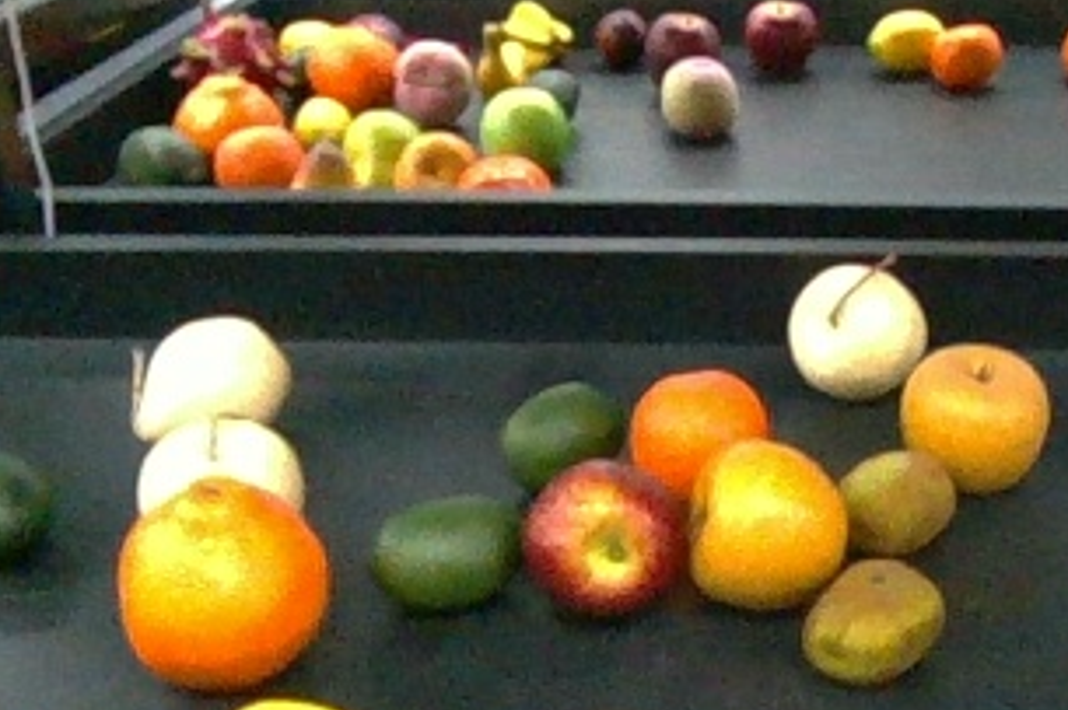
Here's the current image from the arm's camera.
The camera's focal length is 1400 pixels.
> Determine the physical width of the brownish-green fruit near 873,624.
7.5 centimetres
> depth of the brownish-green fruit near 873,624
69.4 centimetres
